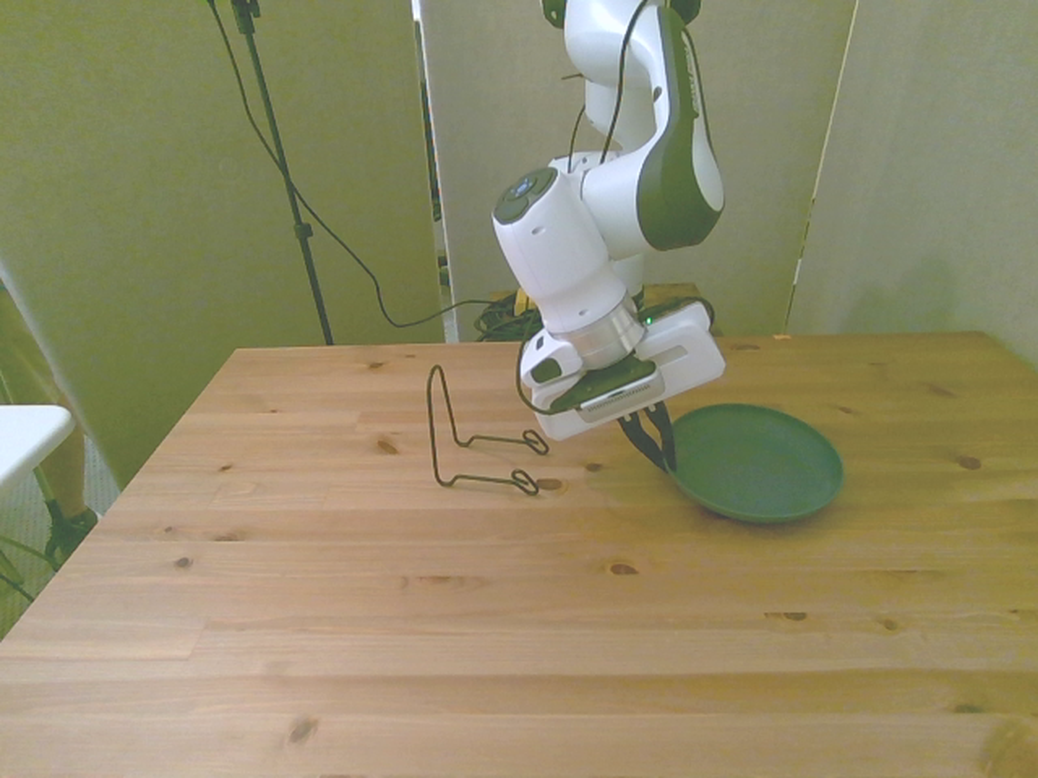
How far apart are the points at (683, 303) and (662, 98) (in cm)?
19.1
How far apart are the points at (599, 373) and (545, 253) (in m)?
0.14
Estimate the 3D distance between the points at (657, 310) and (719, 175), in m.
0.13
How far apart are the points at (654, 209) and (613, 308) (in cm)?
9.4
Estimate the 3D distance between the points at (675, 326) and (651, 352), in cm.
3.5
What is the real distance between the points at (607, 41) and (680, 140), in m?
0.17
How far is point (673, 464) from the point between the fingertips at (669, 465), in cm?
1.6
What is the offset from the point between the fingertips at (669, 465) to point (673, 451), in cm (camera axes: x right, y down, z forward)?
-0.1, -1.9, -2.5
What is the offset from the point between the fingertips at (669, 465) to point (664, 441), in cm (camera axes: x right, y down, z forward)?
-1.3, -3.0, -3.1
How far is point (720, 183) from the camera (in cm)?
57.2
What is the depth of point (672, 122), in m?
0.57
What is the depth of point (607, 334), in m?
0.59
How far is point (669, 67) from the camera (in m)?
0.60
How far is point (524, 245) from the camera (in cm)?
55.2
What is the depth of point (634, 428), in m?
0.68
